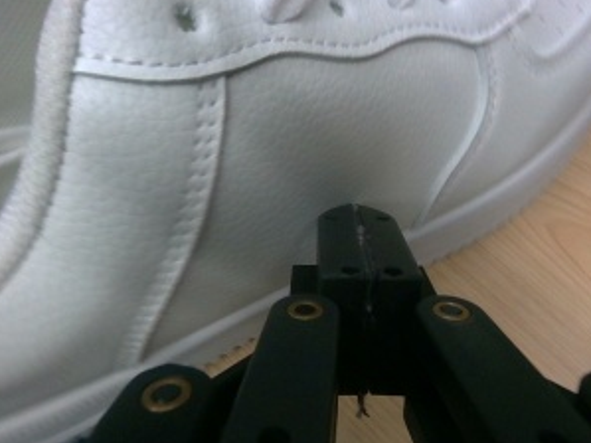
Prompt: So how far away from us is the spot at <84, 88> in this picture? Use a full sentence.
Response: From where the picture was taken, the spot at <84, 88> is about 7.7 cm away.

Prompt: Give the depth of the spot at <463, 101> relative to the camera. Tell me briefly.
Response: The depth at the spot at <463, 101> is 12.3 cm.

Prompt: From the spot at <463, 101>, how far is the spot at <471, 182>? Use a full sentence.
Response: The segment joining the spot at <463, 101> and the spot at <471, 182> has a length of 2.9 cm.

